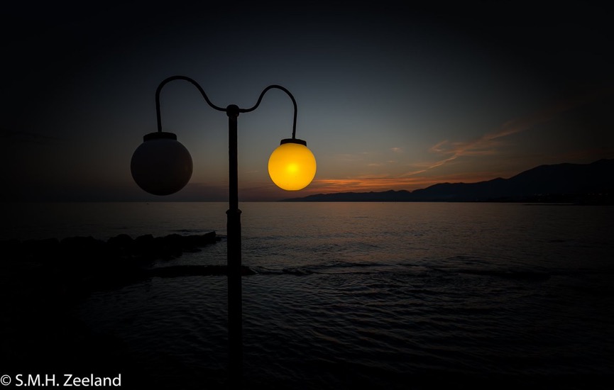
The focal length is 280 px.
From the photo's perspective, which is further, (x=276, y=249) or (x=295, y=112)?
(x=276, y=249)

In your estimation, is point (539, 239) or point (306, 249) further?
point (539, 239)

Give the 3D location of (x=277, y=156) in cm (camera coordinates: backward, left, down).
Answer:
(-342, 36, -47)

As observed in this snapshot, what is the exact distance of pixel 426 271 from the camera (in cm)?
2297

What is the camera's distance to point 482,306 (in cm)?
1472

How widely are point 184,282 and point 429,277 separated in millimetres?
17432

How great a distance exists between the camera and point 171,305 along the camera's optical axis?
1434 cm

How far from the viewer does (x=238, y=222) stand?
3.07 m

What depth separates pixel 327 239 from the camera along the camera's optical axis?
45.5 metres

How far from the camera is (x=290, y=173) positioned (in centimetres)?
342

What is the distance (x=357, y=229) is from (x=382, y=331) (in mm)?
50938

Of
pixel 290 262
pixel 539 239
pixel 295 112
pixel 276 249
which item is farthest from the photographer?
pixel 539 239

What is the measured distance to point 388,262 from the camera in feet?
88.8

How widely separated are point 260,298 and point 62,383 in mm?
9457

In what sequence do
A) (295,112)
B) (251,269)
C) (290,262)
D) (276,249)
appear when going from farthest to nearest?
(276,249) > (290,262) > (251,269) > (295,112)

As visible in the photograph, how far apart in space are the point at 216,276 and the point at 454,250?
26890 mm

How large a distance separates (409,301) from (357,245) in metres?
23.2

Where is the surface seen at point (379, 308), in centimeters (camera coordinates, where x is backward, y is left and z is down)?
(-1442, -370, 579)

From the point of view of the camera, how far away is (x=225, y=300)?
14.8 meters

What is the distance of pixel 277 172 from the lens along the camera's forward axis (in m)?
3.47

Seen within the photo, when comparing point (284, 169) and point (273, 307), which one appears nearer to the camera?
point (284, 169)

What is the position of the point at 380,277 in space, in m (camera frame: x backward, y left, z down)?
(-21.19, -5.55, 6.21)

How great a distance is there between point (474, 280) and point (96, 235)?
54230 millimetres
